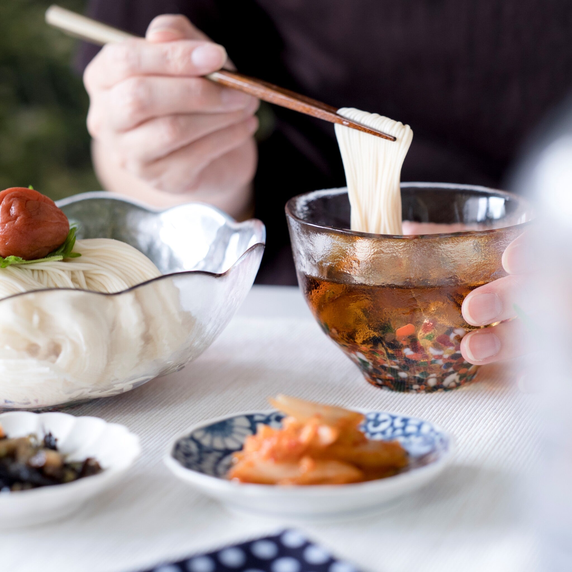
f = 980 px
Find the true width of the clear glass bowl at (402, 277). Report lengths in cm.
about 9.8 centimetres
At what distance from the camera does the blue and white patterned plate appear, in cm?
about 33.1 centimetres
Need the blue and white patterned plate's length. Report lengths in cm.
about 9.9 centimetres
